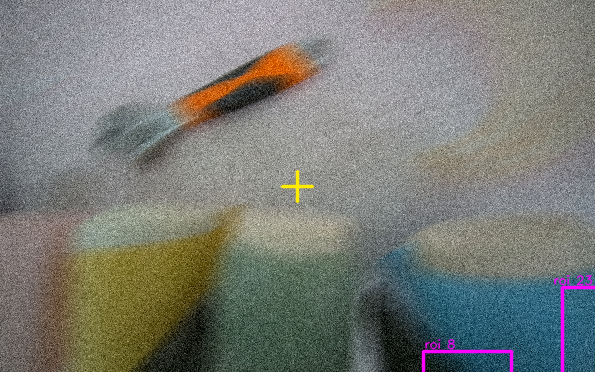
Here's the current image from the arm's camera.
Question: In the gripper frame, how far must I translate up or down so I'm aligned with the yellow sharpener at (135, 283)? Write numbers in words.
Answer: twenty-one millimetres up

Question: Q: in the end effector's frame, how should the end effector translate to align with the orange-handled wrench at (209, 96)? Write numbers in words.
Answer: sixty-three millimetres to the left, seventy millimetres up

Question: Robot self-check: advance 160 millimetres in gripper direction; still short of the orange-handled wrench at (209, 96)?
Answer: no

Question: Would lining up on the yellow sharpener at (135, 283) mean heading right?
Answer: no

